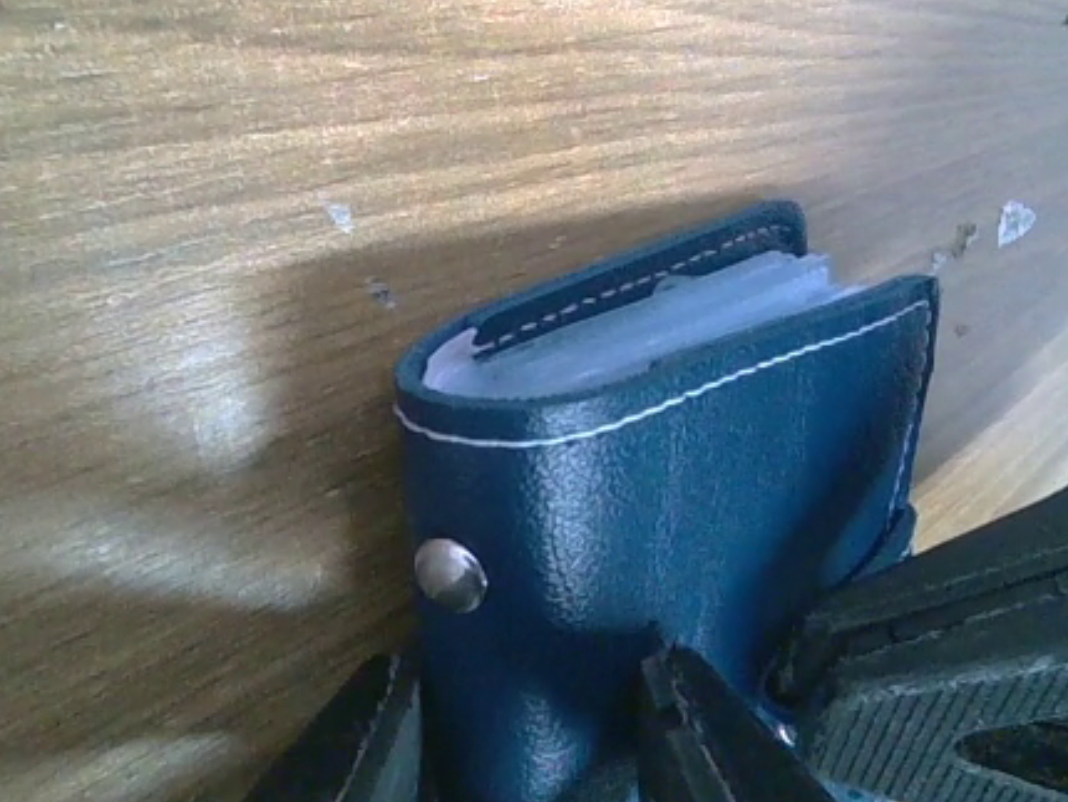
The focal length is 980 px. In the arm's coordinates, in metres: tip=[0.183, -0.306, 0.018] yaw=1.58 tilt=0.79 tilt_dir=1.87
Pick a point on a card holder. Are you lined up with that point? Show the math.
Card holder: at (679, 495)
Where the gripper would land if lowered straight down: (530, 712)
Offset right in the picture ≈ 0.009 m
Offset up in the picture ≈ 0.023 m
Picture right, in the arm's axes = (cos(yaw), sin(yaw)) = (cos(1.58), sin(1.58)) = (-0.009, 1.000)
Picture up, in the arm's axes = (-sin(yaw), cos(yaw)) = (-1.000, -0.009)
Move = offset right × picture right + offset up × picture up = 0.009 × (-0.009, 1.000) + 0.023 × (-1.000, -0.009) = (-0.023, 0.009) m
Target = tip + move = (0.183, -0.306) + (-0.023, 0.009) = (0.160, -0.297) m
Distance to move = √((-0.023)² + 0.009²) = 0.025 m
Lined up (within 0.02 m)? 0.025 ≥ 0.02, so no
